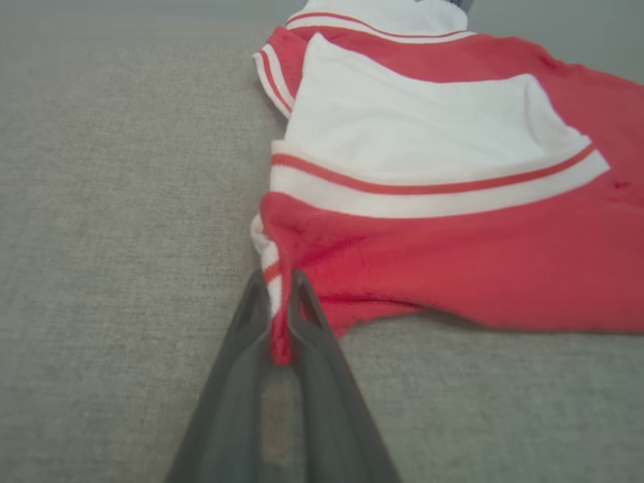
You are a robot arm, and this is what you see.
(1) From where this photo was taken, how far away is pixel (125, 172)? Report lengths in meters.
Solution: 0.125 meters
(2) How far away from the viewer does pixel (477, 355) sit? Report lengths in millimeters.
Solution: 108 millimeters
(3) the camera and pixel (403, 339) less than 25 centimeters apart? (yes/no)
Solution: Yes
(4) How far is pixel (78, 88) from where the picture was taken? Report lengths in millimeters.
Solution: 156 millimeters
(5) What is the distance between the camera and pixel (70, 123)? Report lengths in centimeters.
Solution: 13.8 centimeters
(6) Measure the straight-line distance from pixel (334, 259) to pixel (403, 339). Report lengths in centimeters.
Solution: 3.4 centimeters
